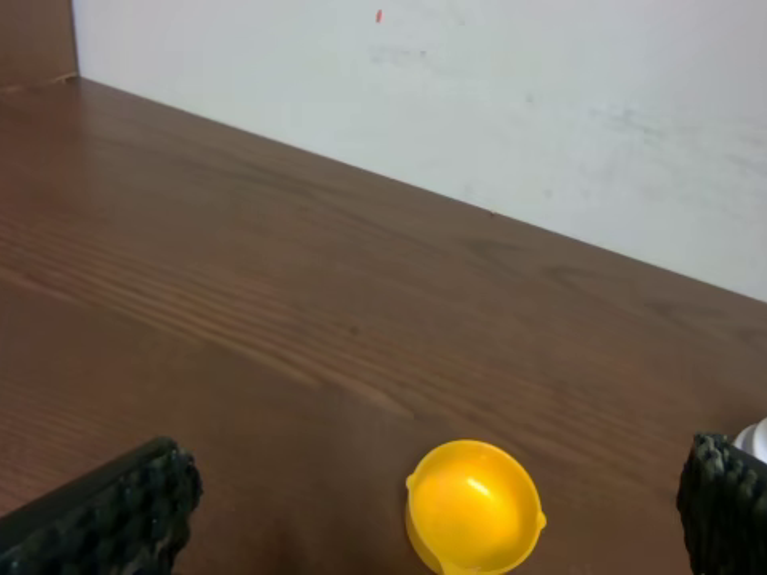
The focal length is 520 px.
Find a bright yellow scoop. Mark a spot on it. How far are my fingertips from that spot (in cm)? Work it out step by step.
Where the fingertips would meet: pixel (438, 472), depth: about 9.5 cm
Bright yellow scoop: pixel (476, 519), depth: about 26.2 cm
Forward = object depth - fingertip depth = 26.2 - 9.5 = 16.7 cm
Right of the fingertips: about 1.8 cm
Down from the fingertips: about 8.3 cm
Total distance = sqrt(forward^2 + right^2 + down^2) = sqrt(16.7^2 + 1.8^2 + 8.3^2) = 18.7 cm
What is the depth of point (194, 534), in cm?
22.6
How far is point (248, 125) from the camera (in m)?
0.602
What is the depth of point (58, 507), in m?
0.066
